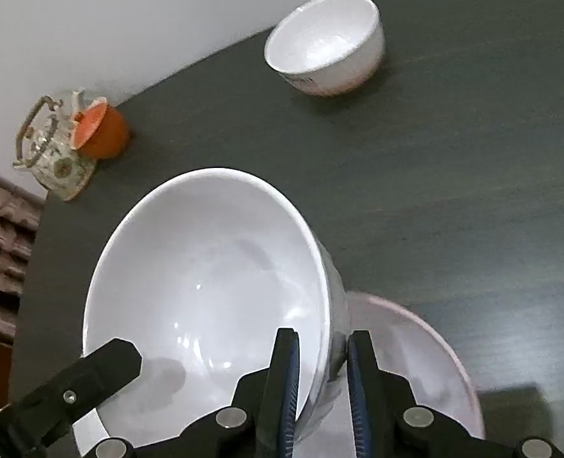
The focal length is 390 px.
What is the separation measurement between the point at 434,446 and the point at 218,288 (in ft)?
0.411

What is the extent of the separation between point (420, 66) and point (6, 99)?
2.419 feet

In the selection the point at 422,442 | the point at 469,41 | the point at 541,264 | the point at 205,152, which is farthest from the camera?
the point at 205,152

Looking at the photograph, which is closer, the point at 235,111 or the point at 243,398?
the point at 243,398

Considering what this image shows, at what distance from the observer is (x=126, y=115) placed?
606mm

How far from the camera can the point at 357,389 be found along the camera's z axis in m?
0.092

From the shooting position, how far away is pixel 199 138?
459mm

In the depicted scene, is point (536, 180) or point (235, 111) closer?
point (536, 180)

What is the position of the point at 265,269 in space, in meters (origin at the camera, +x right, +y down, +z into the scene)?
(-0.007, 0.017, 0.168)

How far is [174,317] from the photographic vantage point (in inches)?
6.86

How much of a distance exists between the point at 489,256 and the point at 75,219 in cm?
56.8

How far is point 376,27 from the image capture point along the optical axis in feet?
0.973

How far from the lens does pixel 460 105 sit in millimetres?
294

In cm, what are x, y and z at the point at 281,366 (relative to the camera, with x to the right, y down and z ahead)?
(0.0, 3.6, 9.9)

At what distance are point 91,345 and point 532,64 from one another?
0.375m

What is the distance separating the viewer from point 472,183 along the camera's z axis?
26.3 centimetres

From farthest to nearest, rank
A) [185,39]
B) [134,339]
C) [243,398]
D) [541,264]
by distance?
1. [185,39]
2. [541,264]
3. [134,339]
4. [243,398]

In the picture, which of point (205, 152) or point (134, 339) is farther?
point (205, 152)

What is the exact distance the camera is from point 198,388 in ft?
0.545

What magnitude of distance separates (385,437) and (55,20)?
25.82 inches

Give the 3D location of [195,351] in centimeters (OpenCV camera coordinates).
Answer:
(-4.1, 5.6, 17.4)

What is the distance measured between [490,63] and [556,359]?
0.831ft

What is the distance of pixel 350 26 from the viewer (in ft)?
1.188
